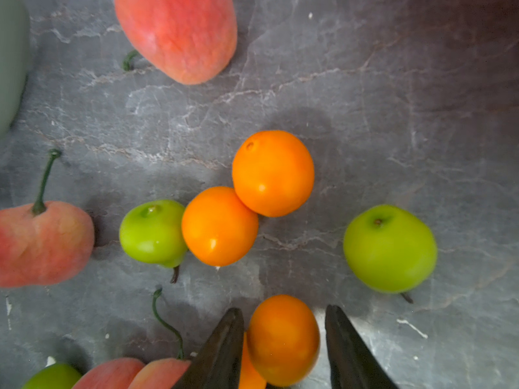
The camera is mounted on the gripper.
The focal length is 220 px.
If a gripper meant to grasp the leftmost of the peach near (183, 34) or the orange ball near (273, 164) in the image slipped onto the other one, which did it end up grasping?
The orange ball.
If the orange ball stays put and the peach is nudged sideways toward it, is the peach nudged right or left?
Right.
